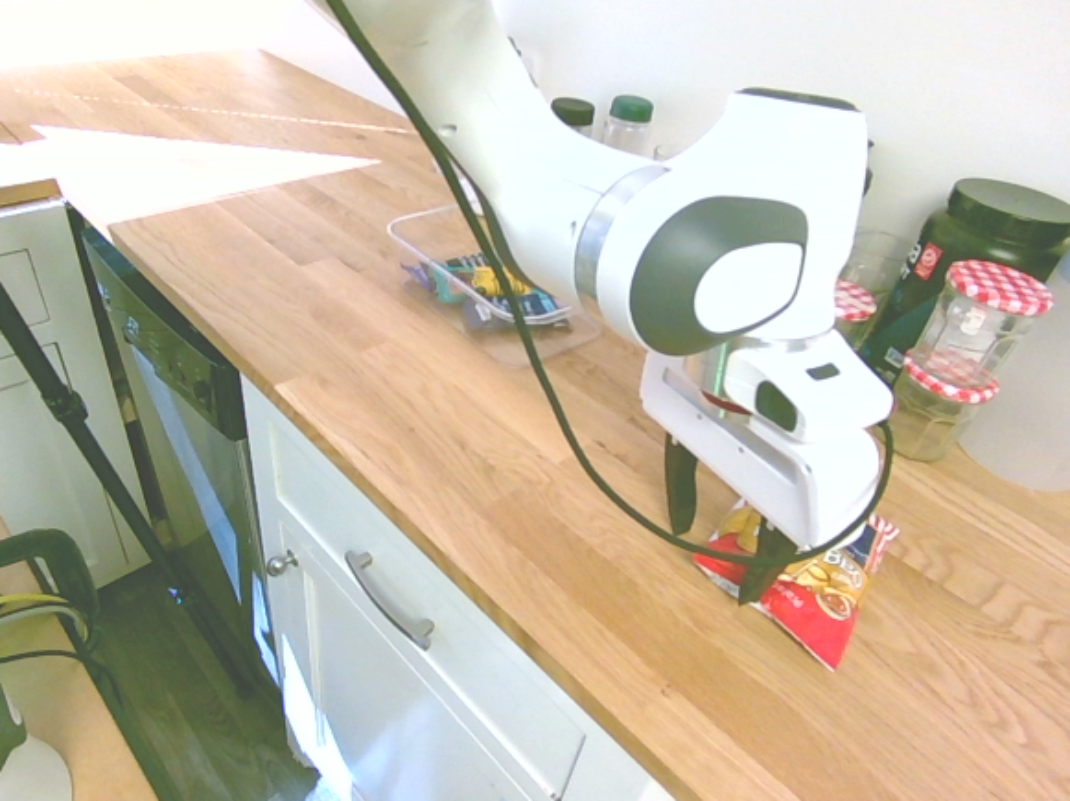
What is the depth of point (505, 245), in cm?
44.3
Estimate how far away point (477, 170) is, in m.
0.40
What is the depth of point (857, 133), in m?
0.37
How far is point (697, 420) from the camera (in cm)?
51.4
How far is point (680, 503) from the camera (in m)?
0.58
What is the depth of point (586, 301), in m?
0.39
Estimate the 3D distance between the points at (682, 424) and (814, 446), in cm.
13.2
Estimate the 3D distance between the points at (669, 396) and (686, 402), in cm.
2.0
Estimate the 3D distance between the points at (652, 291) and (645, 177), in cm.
6.4
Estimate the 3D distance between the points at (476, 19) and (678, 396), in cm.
30.3
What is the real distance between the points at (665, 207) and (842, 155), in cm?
10.6
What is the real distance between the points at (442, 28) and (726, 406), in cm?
29.7
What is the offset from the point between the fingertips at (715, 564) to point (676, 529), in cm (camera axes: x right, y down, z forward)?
-2.3, -2.3, 2.6
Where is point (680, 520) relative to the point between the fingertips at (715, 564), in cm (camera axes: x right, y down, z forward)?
-2.1, -3.1, 2.2
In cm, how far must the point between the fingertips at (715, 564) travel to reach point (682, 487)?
6.6
